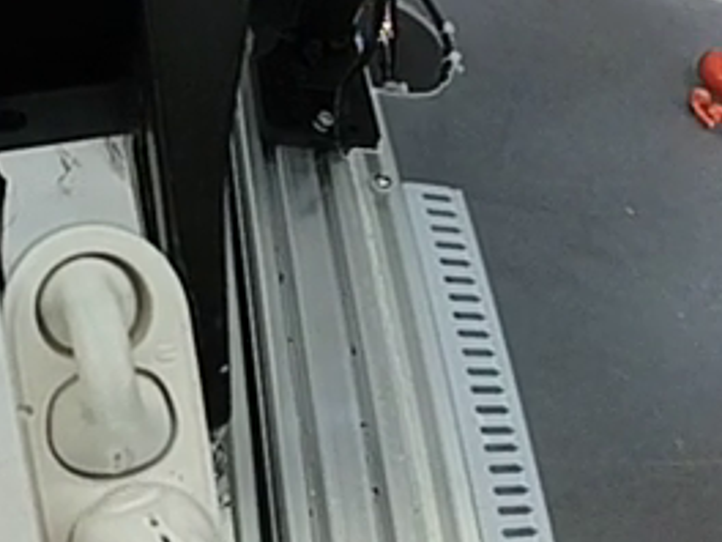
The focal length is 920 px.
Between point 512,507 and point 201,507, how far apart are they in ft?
1.078

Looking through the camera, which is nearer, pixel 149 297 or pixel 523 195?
pixel 149 297

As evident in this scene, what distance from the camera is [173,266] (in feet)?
0.407

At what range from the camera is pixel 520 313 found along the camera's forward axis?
19.27 inches

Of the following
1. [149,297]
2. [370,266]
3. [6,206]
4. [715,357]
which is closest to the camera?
[149,297]

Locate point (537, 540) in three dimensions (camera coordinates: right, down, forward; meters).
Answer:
(0.083, 0.124, 0.412)

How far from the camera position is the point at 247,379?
40.4cm

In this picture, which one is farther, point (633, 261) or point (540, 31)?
point (540, 31)

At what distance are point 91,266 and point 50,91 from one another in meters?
0.065

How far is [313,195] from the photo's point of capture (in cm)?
48.3

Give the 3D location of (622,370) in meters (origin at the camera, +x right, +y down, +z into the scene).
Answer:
(0.143, 0.055, 0.493)

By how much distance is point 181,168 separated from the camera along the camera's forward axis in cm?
12.4

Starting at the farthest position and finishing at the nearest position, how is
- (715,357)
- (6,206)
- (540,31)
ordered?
1. (540,31)
2. (715,357)
3. (6,206)

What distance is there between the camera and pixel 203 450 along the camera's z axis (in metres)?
0.114

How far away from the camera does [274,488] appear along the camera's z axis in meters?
0.380

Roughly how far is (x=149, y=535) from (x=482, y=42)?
0.561 meters

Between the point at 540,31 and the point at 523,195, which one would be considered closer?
the point at 523,195

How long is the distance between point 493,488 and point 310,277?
0.440 ft

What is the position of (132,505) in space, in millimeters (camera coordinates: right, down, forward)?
(-27, 28, 106)

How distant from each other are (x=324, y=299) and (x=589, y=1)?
40.8 centimetres

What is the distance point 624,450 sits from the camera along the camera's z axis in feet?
1.512

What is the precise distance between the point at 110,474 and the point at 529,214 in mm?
450

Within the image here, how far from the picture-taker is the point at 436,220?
50.5cm
